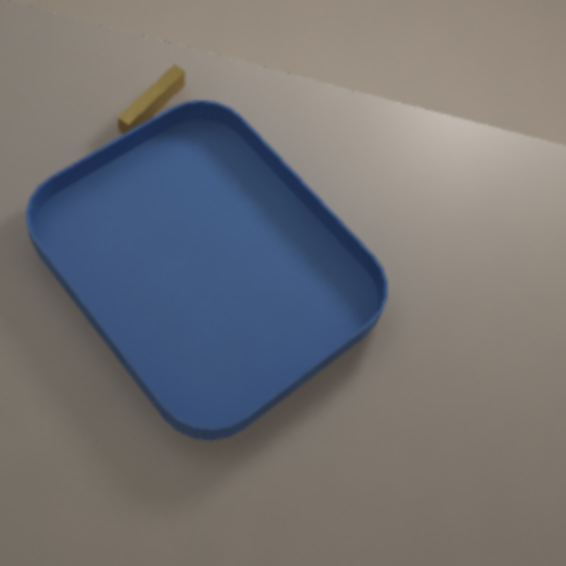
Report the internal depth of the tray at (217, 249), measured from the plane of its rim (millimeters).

28 millimeters

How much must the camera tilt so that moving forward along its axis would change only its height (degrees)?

28 degrees

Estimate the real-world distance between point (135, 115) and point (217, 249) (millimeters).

173 millimeters

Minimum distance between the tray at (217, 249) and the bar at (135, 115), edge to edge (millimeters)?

12 millimeters

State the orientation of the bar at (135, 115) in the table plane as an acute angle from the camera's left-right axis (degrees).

55 degrees

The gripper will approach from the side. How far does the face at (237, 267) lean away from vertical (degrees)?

90 degrees

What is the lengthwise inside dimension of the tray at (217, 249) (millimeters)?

305 millimeters

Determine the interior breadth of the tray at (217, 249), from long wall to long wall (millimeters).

247 millimeters

